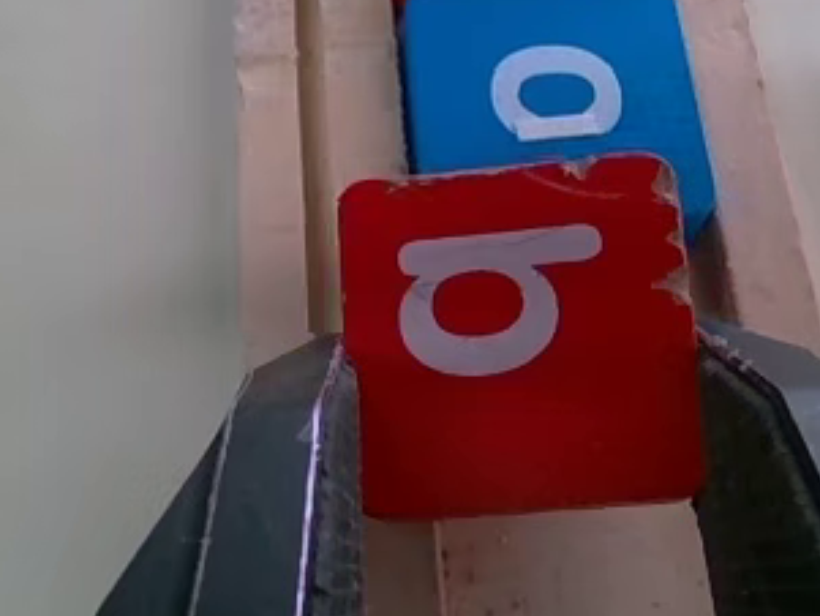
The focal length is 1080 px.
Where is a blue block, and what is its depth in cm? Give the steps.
Pixel: (516, 64)
Edges: (409, 120), (694, 106)
Size in the image = √((694 − 409)² + (120 − 106)²) = 285 px
Actual size ≈ 3.2 cm
Distance from the camera = focal length × actual size / size in the image = 1080 × 3.2 / 285 = 12.1 cm
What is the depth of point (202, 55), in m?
0.13
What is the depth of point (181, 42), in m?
0.13
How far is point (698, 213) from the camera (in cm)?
11.6
